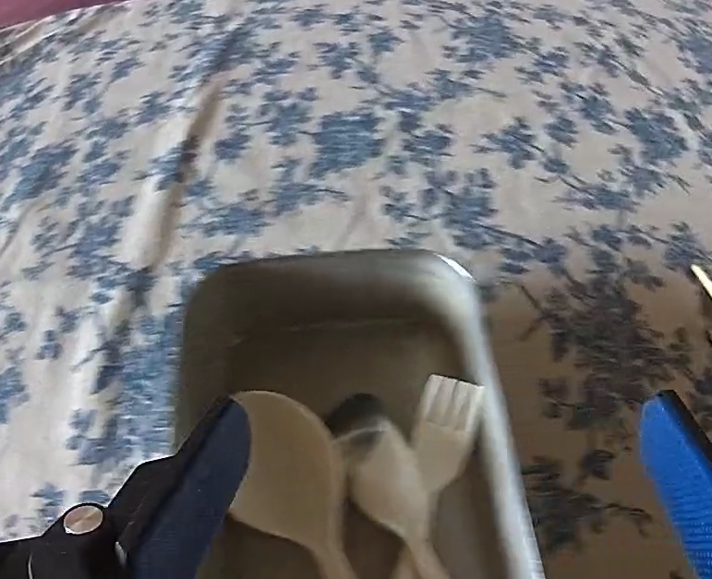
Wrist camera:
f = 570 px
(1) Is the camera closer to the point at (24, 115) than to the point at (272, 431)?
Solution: No
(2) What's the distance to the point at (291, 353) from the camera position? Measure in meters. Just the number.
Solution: 0.271
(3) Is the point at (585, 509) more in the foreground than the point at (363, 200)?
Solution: Yes
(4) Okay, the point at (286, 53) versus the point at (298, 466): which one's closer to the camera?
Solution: point at (298, 466)
